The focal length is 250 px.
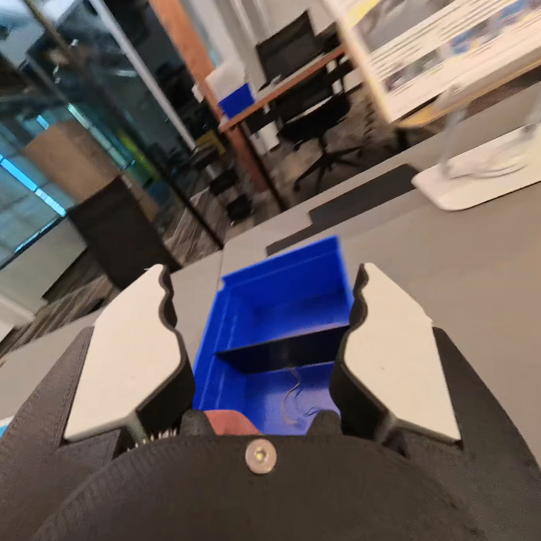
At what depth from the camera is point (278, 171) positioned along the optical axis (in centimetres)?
318.8

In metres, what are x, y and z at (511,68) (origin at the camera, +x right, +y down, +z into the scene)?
(0.302, -0.252, 0.338)

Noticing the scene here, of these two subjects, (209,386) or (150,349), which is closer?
(150,349)

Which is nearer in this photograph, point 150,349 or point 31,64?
point 150,349

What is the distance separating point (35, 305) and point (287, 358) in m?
5.37

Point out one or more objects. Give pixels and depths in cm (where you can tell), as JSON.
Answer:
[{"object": "thin wire", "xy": [284, 400]}, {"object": "blue bin", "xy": [281, 306], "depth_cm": 46.7}, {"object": "grey table", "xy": [450, 290], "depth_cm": 34.2}]

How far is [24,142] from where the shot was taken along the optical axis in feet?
15.88

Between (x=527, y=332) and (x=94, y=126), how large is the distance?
480.7 centimetres

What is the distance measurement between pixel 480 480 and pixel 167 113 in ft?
14.36

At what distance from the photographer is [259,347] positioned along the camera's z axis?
13.00 inches

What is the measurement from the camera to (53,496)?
0.04 metres

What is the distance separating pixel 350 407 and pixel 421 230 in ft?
1.49

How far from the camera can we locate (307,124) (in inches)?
77.59

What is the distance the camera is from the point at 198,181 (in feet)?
15.96

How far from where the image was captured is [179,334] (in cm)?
7.9

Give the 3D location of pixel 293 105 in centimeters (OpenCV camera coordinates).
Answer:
(14.2, -104.1, 165.1)

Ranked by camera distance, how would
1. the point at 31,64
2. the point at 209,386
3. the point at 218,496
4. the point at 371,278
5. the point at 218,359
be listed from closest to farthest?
the point at 218,496 < the point at 371,278 < the point at 209,386 < the point at 218,359 < the point at 31,64

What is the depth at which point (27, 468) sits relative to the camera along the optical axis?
1.86 inches
